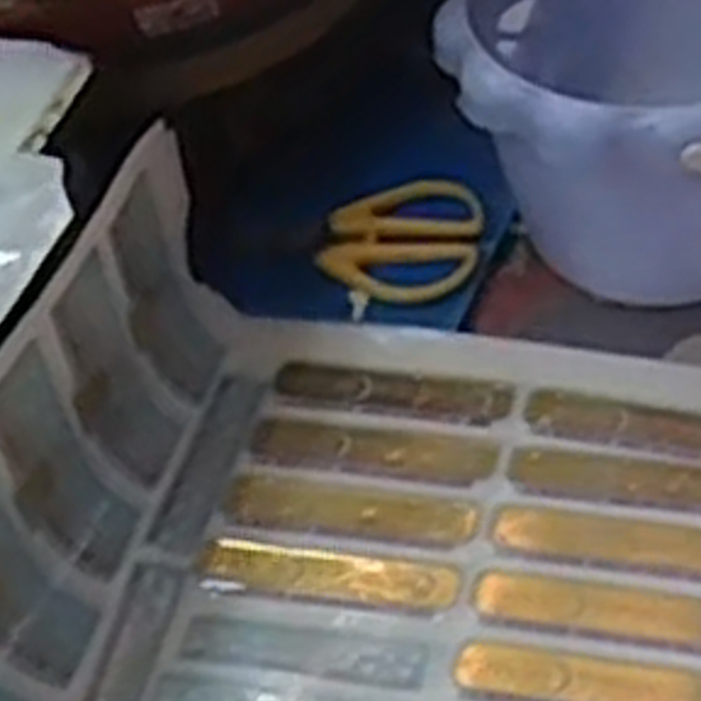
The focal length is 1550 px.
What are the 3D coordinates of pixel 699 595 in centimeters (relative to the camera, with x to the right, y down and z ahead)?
(11.6, 8.2, 50.7)

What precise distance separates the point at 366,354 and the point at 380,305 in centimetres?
2.5

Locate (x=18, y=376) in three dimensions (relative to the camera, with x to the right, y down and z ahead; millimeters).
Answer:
(-103, 8, 501)

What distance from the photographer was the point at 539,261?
63.3cm

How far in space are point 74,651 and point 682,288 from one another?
262 millimetres

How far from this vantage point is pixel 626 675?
49.0 centimetres

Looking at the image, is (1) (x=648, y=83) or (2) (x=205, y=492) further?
(1) (x=648, y=83)

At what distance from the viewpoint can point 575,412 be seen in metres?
0.572

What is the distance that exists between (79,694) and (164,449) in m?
0.102

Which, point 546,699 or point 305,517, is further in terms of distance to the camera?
point 305,517

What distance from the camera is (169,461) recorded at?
0.585 metres

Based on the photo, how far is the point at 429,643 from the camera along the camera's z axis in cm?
50.9

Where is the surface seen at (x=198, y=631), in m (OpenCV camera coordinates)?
(-0.052, 0.096, 0.532)

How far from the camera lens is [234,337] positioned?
0.622m

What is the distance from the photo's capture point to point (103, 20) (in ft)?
1.828

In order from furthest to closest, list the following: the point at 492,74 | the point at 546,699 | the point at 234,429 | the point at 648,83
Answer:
the point at 648,83 > the point at 234,429 > the point at 492,74 > the point at 546,699

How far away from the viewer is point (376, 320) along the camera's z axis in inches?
24.39

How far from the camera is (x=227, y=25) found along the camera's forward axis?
0.590 m

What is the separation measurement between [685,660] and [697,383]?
0.124 meters

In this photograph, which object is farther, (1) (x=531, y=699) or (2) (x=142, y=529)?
(2) (x=142, y=529)

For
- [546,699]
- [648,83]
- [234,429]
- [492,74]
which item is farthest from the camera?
[648,83]

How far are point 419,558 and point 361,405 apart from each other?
3.12 inches

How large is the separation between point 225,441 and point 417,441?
0.241ft
